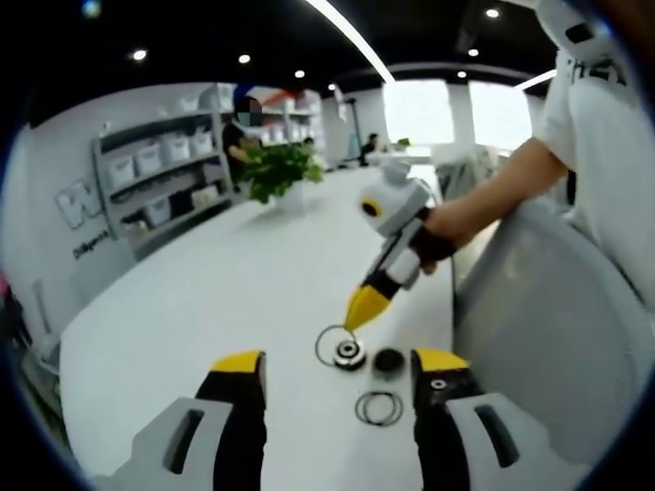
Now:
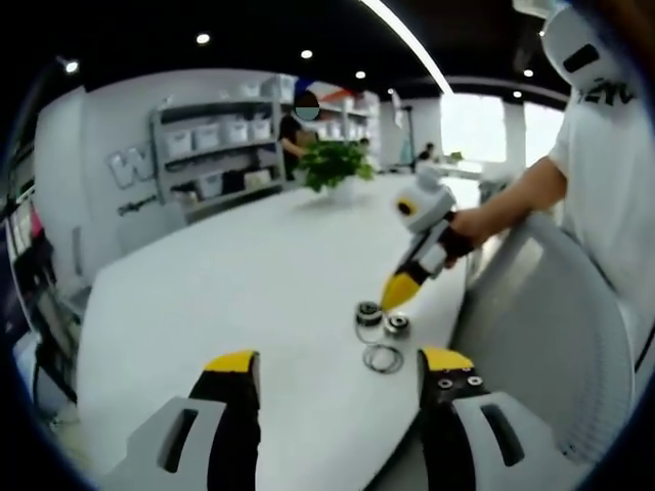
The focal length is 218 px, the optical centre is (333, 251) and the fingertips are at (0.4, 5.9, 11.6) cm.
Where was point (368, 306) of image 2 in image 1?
[347, 346]
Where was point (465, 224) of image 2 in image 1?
[443, 223]
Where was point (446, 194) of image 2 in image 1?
[419, 188]
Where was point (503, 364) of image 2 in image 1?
[508, 382]
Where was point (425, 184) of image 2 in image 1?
[392, 179]
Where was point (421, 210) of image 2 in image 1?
[389, 209]
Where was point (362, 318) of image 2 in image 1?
[343, 363]
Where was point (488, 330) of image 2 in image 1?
[485, 342]
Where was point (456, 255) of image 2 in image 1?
[435, 259]
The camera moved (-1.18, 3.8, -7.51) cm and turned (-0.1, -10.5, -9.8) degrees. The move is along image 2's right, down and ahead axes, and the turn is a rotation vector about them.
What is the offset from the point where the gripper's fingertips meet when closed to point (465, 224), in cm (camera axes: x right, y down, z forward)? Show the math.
In image 1: (443, 223)
Lens distortion: too large to triangulate
Estimated depth ≈ 25.3 cm
Right of the camera ≈ 17.6 cm
Down from the camera ≈ -3.6 cm
From the fingertips = (right, down, depth) - fingertips = (17.6, -3.6, 25.3) - (0.4, 5.9, 11.6) = (17.2, -9.5, 13.7) cm
Between the fingers? no
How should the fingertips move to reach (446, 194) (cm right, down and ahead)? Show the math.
In image 1: (419, 188)
Lens distortion: too large to triangulate
Estimated depth ≈ 24.9 cm
Right of the camera ≈ 14.7 cm
Down from the camera ≈ -7.4 cm
From the fingertips = (right, down, depth) - fingertips = (14.7, -7.4, 24.9) - (0.4, 5.9, 11.6) = (14.3, -13.3, 13.3) cm
Between the fingers? no
